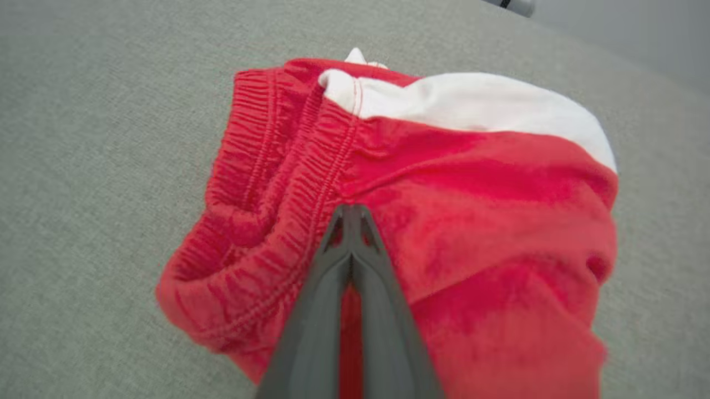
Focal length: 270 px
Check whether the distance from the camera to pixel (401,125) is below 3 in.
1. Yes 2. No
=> 2
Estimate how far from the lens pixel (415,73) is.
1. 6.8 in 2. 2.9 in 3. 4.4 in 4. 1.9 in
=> 1
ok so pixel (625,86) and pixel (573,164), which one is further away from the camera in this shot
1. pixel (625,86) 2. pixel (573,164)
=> 1
